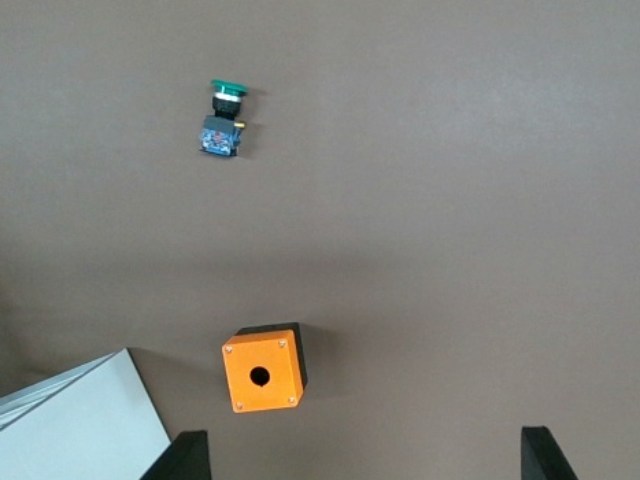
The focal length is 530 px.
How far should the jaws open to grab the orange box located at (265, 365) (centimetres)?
8.3 cm
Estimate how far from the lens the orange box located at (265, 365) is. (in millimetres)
568 mm
